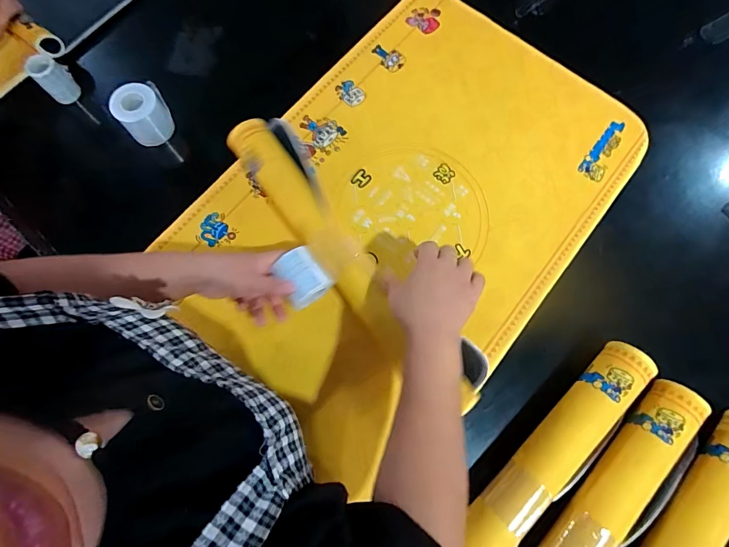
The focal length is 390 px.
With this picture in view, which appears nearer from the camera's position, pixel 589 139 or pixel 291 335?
pixel 291 335

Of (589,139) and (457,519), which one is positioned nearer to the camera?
(457,519)

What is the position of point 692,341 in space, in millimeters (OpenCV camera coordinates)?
(479, 99, 570)

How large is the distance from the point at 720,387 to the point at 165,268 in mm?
754

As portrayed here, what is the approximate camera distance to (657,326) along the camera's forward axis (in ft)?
1.90

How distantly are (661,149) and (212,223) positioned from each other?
72.4 cm

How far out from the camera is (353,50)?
2.209 ft

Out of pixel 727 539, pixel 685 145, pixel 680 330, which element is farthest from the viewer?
pixel 685 145

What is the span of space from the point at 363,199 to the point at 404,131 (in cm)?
13.2

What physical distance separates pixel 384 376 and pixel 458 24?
0.61 metres

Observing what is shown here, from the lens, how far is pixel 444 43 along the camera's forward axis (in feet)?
2.19

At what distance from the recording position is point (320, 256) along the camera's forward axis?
56.5 cm

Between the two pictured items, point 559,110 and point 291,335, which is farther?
point 559,110

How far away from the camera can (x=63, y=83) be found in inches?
24.06

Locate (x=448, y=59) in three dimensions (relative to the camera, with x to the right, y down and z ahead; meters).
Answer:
(0.140, -0.356, 0.651)

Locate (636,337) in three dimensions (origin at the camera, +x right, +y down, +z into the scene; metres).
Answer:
(0.398, 0.094, 0.573)

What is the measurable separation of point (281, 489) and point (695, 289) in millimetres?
654

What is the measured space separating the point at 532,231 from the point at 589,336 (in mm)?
173

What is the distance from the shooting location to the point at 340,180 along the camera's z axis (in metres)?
0.61

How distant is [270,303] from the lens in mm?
540

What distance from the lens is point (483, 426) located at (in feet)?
1.69

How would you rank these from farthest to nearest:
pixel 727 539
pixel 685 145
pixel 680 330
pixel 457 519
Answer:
pixel 685 145
pixel 680 330
pixel 727 539
pixel 457 519

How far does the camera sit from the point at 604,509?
1.513ft
